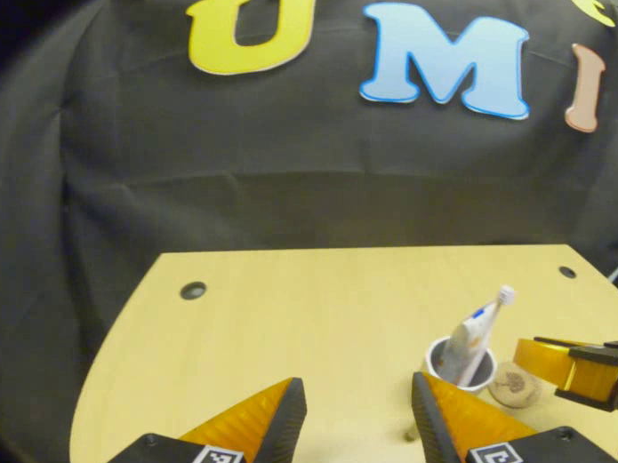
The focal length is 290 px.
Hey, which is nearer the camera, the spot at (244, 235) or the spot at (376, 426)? The spot at (376, 426)
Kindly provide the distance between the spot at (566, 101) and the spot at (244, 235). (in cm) Approximately 97.9 centimeters
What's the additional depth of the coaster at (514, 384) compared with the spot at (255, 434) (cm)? Approximately 18.7 centimeters
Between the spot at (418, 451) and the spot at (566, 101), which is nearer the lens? The spot at (418, 451)
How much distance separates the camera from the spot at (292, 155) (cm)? Approximately 62.6 centimeters
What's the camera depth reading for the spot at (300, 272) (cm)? Approximately 58.5 centimeters
